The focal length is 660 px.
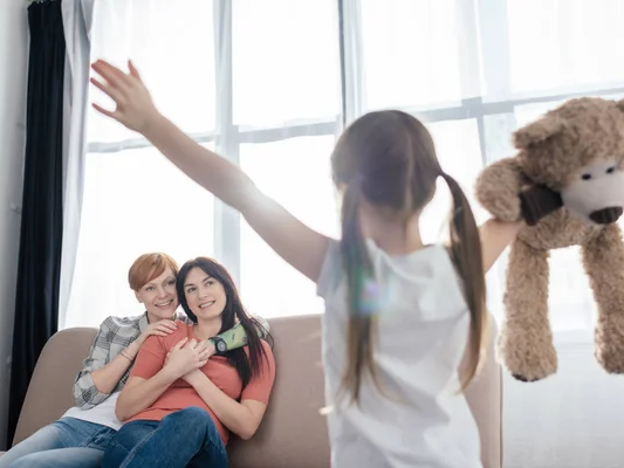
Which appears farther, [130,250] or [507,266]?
[130,250]

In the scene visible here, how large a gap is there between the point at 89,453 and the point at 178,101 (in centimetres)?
165

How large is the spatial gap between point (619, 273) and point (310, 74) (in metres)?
2.00

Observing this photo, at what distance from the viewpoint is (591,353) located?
7.26 feet

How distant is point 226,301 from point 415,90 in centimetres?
113

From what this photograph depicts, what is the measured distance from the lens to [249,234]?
2.72 m

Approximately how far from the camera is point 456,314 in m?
0.95

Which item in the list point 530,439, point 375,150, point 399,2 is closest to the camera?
point 375,150

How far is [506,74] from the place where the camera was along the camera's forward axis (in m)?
2.45

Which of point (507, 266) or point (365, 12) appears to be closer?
point (507, 266)

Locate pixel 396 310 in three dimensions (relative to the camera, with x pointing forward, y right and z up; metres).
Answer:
(0.93, 0.12, -0.11)

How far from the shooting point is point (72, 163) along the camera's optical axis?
9.88ft

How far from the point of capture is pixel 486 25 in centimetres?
250

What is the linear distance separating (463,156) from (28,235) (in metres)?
1.95

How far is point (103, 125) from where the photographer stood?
306cm

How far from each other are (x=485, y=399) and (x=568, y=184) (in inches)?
41.3

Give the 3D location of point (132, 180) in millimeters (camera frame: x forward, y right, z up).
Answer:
(2964, -800, 238)

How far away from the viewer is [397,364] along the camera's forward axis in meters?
0.94

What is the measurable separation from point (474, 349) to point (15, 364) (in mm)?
2440

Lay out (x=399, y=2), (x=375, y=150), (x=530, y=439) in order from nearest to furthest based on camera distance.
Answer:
(x=375, y=150), (x=530, y=439), (x=399, y=2)

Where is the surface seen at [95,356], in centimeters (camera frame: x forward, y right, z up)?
(222, -72, -41)

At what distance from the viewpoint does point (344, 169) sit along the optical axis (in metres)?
0.97

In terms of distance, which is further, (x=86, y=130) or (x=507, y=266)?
(x=86, y=130)
